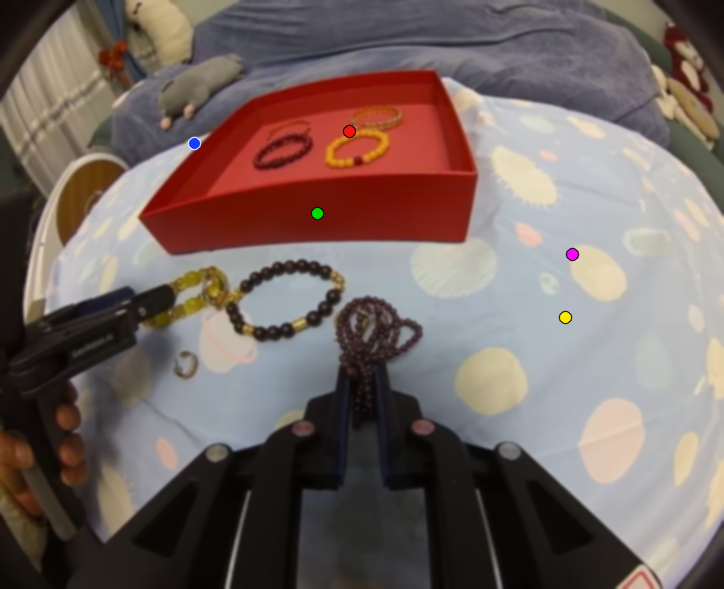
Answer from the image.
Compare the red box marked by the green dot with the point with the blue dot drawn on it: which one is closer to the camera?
the red box marked by the green dot
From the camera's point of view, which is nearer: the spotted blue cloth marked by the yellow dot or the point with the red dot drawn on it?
the spotted blue cloth marked by the yellow dot
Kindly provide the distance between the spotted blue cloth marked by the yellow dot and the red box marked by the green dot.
149 millimetres
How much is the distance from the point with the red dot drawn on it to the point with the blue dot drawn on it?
319 millimetres
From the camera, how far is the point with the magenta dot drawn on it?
140 millimetres
